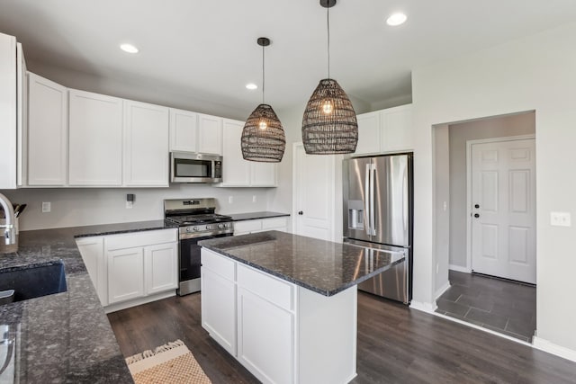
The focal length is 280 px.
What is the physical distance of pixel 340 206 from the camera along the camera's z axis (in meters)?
3.99

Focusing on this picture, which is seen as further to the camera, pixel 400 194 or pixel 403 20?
pixel 400 194

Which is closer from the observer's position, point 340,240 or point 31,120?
point 31,120

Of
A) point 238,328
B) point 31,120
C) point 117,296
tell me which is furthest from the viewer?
point 117,296

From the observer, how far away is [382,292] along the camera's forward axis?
11.2ft

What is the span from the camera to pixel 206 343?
7.92ft

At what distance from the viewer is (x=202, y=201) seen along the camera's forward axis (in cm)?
421

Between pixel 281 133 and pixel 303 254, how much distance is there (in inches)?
39.3

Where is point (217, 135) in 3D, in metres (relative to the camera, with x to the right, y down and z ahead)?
(-1.04, -0.83, 4.07)

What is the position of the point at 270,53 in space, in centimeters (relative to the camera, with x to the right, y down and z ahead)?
(-17, -138, 277)

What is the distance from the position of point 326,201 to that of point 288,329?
102 inches

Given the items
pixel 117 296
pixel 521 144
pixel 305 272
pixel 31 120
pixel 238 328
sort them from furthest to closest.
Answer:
1. pixel 521 144
2. pixel 117 296
3. pixel 31 120
4. pixel 238 328
5. pixel 305 272

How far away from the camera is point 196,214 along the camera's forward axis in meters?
4.10

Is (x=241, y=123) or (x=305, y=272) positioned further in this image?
(x=241, y=123)

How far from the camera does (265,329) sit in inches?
72.5

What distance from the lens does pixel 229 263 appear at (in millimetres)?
2172

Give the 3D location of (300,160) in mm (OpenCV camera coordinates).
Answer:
(196, -507, 4477)

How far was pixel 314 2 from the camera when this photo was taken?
1999 mm

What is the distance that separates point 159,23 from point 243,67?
994 millimetres

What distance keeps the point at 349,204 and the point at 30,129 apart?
11.2ft

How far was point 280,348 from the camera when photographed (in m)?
1.73

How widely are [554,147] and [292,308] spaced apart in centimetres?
252

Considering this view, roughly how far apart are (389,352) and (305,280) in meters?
1.40
